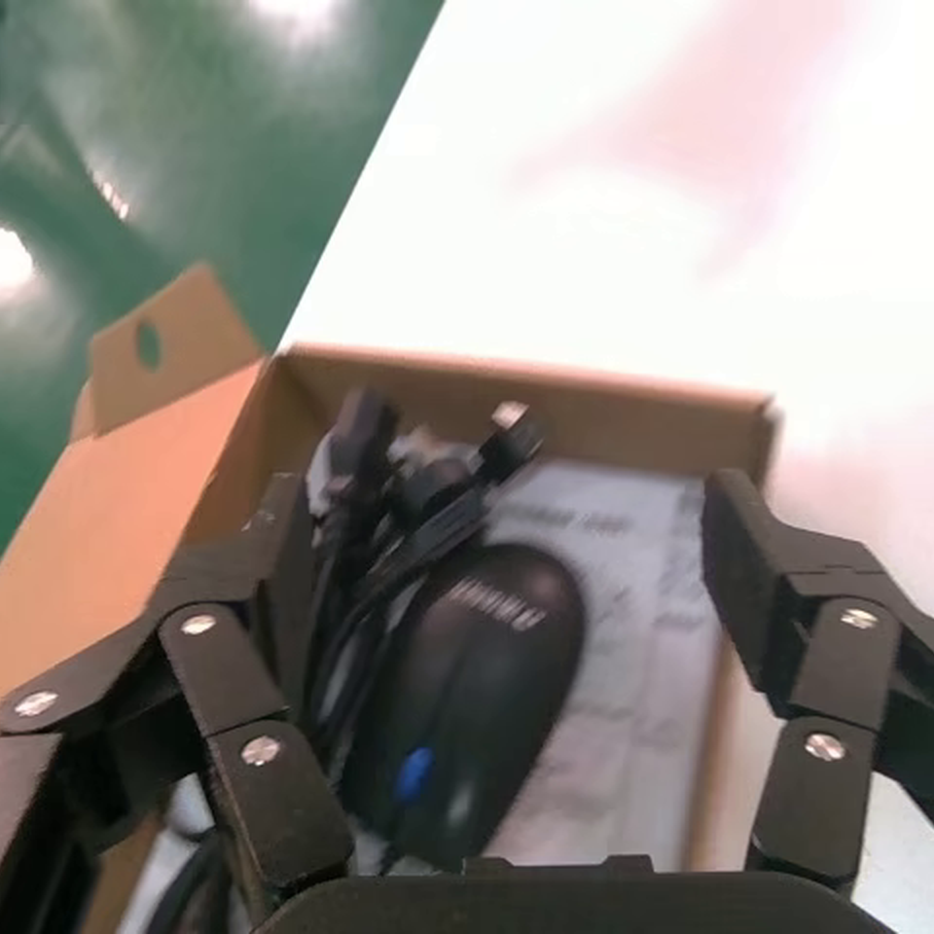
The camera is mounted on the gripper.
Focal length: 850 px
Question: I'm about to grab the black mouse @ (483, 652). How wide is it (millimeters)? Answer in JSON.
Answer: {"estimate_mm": 55}

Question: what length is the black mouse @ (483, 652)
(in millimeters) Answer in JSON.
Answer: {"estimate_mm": 98}

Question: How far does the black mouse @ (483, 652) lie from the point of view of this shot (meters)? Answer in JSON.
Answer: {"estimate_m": 0.254}

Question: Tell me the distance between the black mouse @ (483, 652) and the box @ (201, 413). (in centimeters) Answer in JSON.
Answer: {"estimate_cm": 14.8}

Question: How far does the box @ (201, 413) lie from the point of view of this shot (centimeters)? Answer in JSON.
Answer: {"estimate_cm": 32.3}

